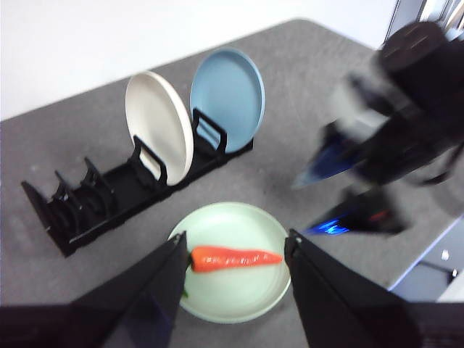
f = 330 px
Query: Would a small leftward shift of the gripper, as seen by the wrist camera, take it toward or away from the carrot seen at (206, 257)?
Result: toward
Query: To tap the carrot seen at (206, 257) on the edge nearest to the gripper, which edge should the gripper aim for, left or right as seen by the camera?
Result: right
